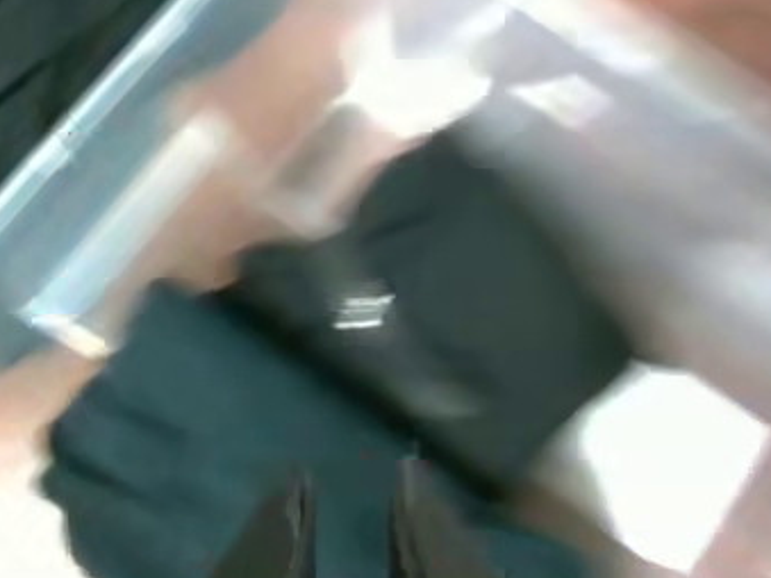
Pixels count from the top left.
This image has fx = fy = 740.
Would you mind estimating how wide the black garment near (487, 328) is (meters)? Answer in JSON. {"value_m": 0.109}
